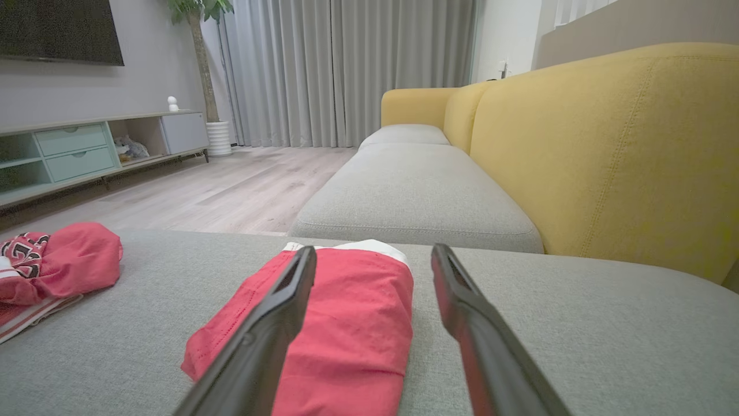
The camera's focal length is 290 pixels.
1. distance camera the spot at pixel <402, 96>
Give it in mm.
2760
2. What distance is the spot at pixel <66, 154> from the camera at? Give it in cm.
165.2
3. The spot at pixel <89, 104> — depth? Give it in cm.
205.1
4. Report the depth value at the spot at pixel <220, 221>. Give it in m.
1.505
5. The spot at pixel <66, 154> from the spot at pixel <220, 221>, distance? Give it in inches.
45.3
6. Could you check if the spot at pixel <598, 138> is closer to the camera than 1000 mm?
yes
